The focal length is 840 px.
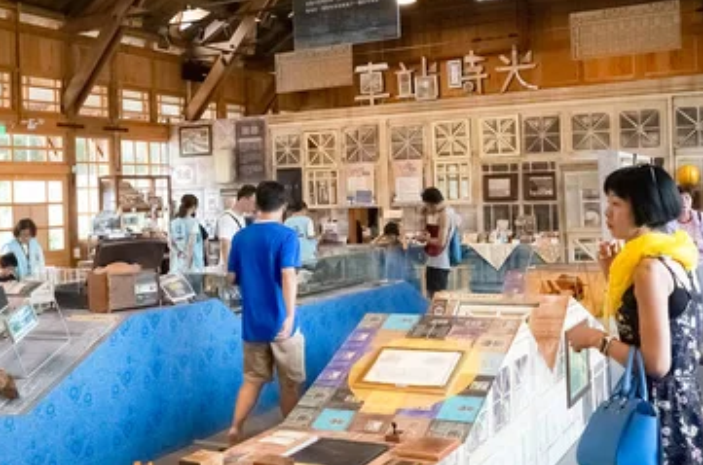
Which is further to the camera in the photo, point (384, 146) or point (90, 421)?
point (384, 146)

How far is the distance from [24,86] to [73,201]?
6.05 feet

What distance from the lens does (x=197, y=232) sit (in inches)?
363

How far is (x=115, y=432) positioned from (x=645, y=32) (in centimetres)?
896

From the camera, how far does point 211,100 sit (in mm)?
15175

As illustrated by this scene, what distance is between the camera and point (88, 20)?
12242mm

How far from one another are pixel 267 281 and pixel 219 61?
35.7 feet

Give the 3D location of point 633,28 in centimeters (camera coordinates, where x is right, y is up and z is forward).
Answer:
(365, 265, 1086)

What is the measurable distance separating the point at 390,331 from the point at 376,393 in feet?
1.89

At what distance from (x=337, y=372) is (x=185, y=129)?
35.2 ft

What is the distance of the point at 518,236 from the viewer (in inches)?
464

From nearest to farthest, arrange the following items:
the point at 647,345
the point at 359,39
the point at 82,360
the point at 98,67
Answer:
the point at 647,345 < the point at 82,360 < the point at 359,39 < the point at 98,67

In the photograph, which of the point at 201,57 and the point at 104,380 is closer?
the point at 104,380

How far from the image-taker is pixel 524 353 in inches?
159

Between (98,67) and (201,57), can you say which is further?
(201,57)

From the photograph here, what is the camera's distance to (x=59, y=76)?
1230 cm

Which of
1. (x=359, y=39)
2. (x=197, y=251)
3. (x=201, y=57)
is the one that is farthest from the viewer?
(x=201, y=57)

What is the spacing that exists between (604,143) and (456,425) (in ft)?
29.5

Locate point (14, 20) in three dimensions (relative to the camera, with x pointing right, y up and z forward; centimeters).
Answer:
(-478, 301, 1147)

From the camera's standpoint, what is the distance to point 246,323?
4.50m

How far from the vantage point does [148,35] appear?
13934mm

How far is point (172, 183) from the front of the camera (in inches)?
566

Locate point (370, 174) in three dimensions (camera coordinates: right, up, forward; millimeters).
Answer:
(303, 931, 13226)
